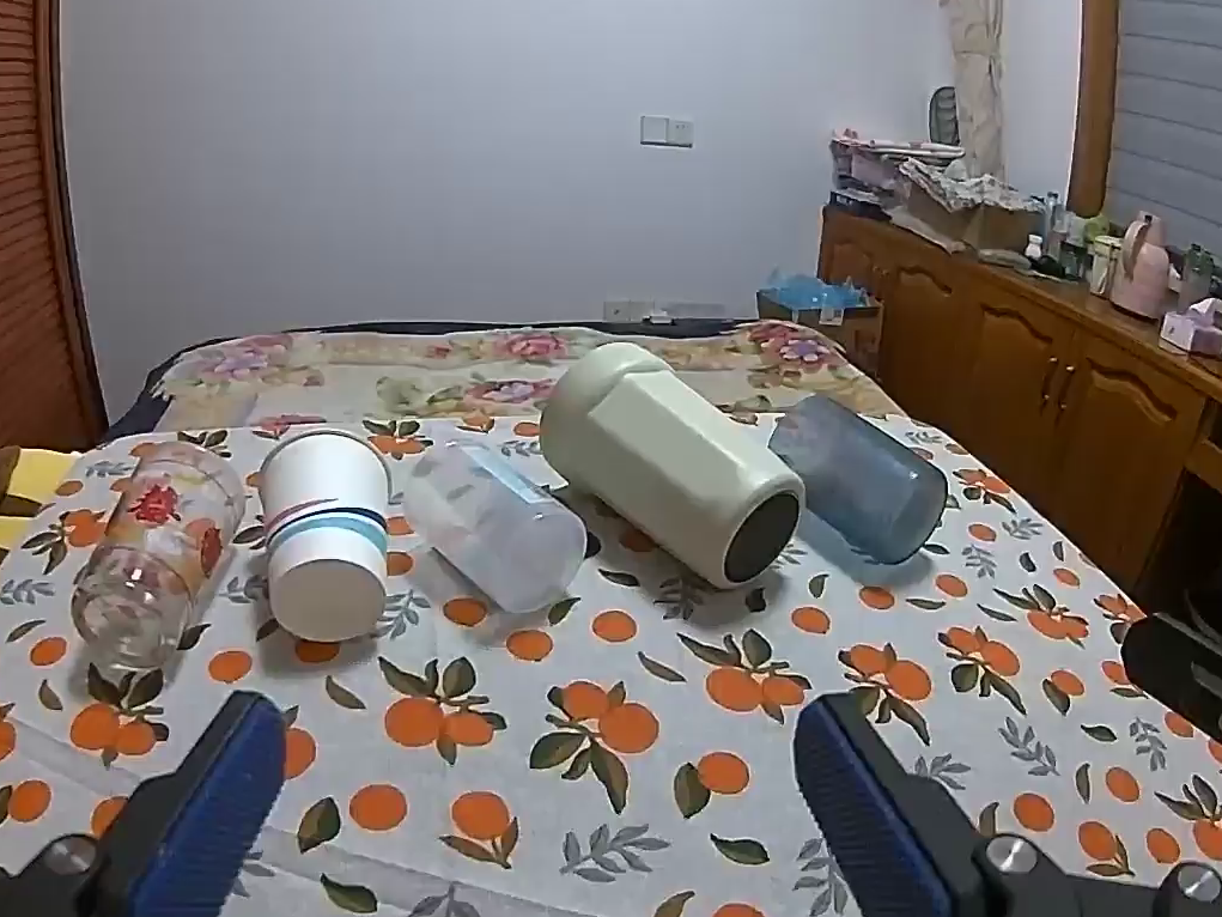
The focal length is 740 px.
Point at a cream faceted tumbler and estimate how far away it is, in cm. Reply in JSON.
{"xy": [625, 429], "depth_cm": 37.9}
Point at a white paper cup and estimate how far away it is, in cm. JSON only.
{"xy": [326, 483], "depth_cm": 32.9}
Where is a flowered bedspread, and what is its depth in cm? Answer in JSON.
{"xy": [273, 386], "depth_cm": 123.1}
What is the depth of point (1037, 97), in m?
1.612
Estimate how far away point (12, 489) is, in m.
0.564
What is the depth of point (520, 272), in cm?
227.9
